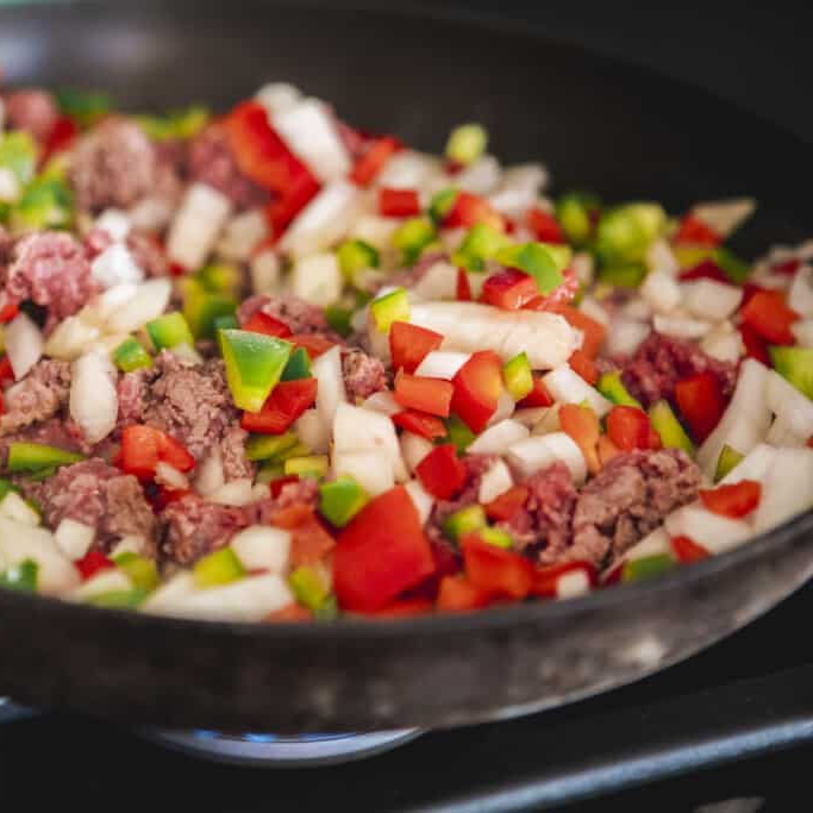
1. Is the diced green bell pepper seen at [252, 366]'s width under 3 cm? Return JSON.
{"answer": true}
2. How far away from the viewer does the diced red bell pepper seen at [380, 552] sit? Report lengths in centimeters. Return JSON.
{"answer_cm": 35.7}
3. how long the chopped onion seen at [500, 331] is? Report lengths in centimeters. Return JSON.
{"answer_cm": 3.8}
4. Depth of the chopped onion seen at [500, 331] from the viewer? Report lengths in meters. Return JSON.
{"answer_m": 0.411}
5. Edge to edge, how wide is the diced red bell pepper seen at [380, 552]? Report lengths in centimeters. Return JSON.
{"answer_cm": 1.9}
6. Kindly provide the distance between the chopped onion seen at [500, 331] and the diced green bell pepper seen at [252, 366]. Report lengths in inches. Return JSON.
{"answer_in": 2.3}
